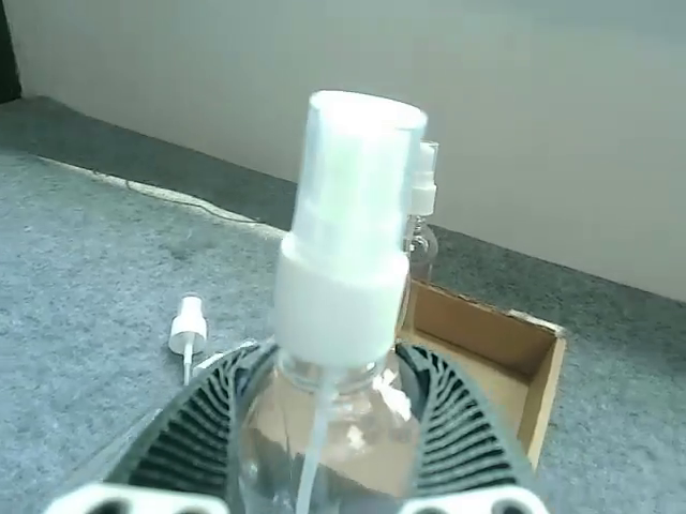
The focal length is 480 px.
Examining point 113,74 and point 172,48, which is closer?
point 172,48

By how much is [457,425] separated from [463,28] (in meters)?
0.384

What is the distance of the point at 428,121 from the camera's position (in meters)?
0.446

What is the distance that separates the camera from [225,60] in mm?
506

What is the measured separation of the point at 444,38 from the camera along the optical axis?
1.334ft

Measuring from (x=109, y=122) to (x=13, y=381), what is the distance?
43.1 centimetres

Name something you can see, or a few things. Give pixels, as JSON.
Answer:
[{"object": "clear bottle", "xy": [345, 268]}]

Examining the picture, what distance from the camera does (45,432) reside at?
259mm

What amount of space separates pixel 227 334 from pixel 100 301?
0.098 meters

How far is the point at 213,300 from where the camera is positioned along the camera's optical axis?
14.26 inches

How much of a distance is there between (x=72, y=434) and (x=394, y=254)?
24.9 centimetres

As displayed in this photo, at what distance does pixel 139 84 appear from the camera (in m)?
0.570

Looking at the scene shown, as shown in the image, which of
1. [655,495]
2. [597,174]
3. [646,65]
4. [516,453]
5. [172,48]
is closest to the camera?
[516,453]

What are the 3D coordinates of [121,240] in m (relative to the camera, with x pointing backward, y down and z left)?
(-0.412, -0.015, 0.198)

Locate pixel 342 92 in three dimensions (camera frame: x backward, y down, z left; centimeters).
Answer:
(-46.7, -16.0, 1.2)

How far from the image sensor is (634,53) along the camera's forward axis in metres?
0.356

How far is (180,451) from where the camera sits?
0.275 ft

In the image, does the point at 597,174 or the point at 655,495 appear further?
the point at 597,174
